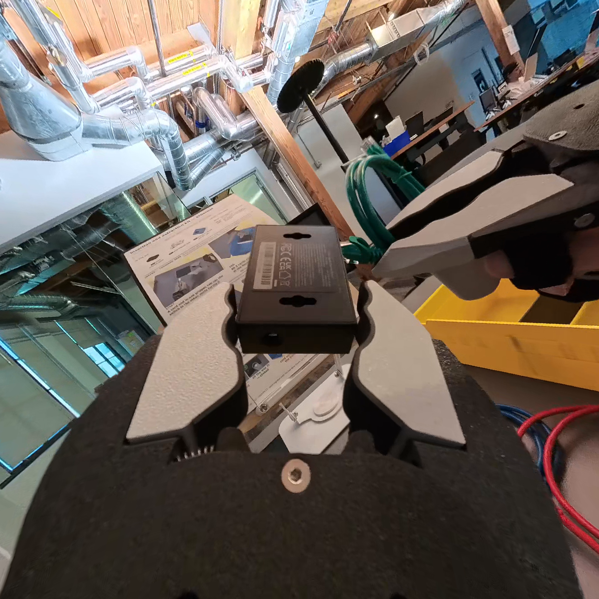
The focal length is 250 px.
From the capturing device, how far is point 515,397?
0.322m

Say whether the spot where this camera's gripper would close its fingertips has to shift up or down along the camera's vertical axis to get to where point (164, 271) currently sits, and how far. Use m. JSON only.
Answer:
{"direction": "up", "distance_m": 0.044}

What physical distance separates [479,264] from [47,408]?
5.765m

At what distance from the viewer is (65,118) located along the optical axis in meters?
1.935

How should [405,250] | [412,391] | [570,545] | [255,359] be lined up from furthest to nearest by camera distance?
[255,359], [570,545], [405,250], [412,391]

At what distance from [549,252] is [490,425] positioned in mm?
105

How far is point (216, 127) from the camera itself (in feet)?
9.649

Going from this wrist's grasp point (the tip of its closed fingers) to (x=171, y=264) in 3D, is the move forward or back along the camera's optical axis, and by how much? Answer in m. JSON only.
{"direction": "forward", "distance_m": 0.344}

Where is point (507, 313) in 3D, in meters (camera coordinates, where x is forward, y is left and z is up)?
(0.449, -0.371, -0.024)

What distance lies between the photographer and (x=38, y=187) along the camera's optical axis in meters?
2.166

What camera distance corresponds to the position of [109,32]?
2.229 metres

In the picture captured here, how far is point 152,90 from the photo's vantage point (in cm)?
226.3

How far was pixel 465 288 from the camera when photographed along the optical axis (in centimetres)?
15.2

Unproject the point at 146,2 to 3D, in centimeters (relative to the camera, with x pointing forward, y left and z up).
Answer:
(220.1, 134.3, 260.5)

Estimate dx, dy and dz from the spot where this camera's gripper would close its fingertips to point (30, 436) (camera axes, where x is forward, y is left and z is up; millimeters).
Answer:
(3215, 3599, -1845)

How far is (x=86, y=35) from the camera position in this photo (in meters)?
2.147

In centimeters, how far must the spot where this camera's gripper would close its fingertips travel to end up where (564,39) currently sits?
731.2

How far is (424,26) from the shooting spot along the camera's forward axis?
13.758ft

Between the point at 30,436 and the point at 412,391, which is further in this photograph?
the point at 30,436

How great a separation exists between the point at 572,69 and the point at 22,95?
225.62 inches

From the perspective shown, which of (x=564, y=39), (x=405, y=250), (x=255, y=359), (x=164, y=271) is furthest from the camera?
(x=564, y=39)

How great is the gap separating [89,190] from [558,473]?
3186 mm

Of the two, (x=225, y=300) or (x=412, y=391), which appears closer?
(x=412, y=391)

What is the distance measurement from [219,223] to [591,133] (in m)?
0.540

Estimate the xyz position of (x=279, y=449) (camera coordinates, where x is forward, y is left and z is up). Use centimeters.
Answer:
(50.9, 4.1, -30.4)

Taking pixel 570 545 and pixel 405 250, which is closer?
pixel 405 250

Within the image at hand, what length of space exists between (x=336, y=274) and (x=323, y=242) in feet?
0.096
